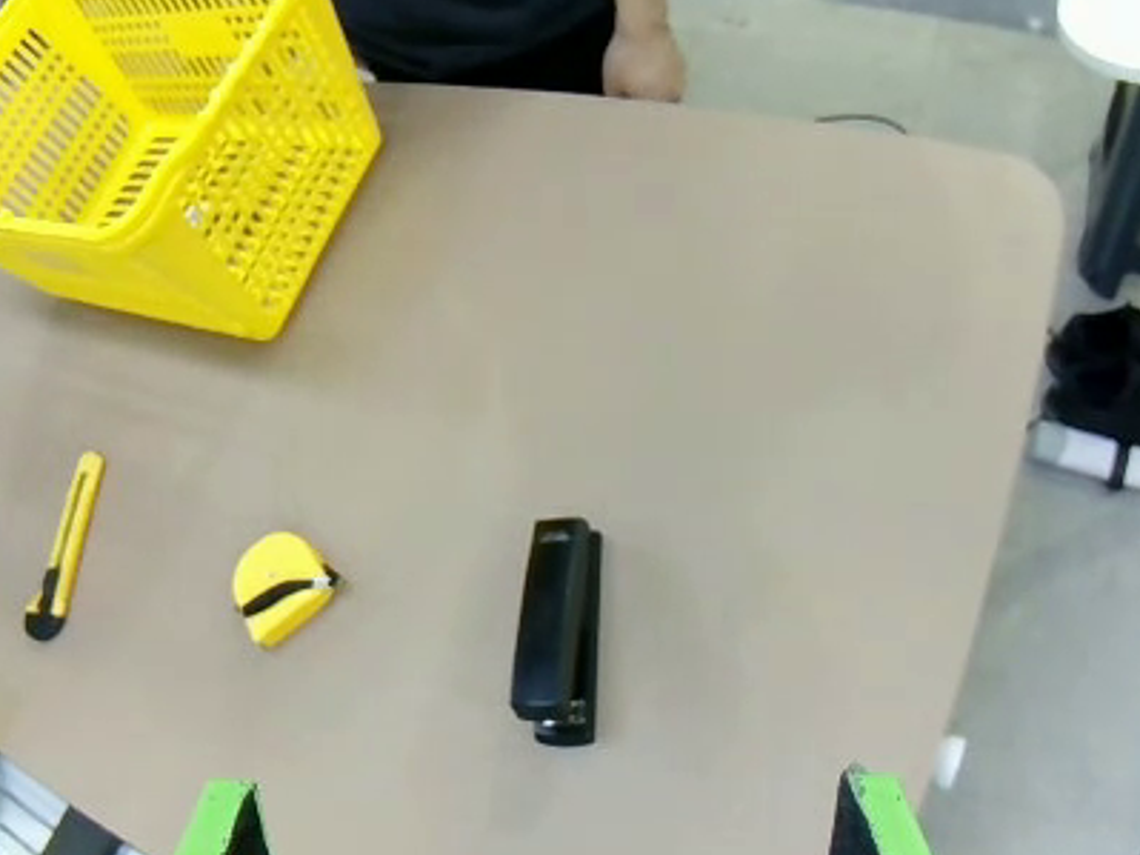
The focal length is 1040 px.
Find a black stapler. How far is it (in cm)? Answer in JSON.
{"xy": [555, 641], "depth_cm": 52.3}
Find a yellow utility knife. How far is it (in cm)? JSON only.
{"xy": [47, 613], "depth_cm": 68.4}
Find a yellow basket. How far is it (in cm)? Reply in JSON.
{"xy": [187, 193], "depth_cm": 60.1}
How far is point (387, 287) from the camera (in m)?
0.71
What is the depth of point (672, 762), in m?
0.52
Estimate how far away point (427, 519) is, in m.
0.62
